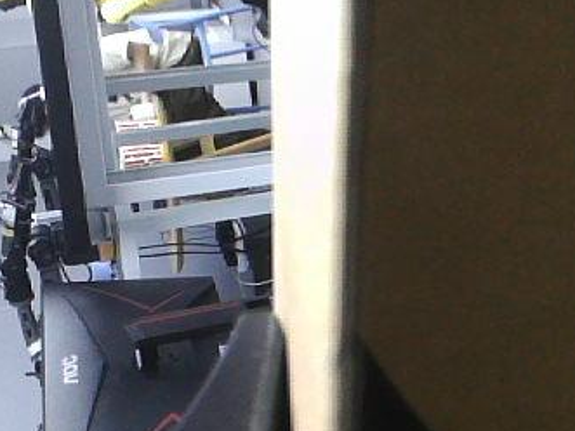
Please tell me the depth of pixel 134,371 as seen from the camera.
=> 2.20 metres
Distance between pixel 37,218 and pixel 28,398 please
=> 2.04 metres
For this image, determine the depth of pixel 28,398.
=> 4.01 metres
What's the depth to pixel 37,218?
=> 2.22 metres
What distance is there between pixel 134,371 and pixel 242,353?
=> 2.16 metres
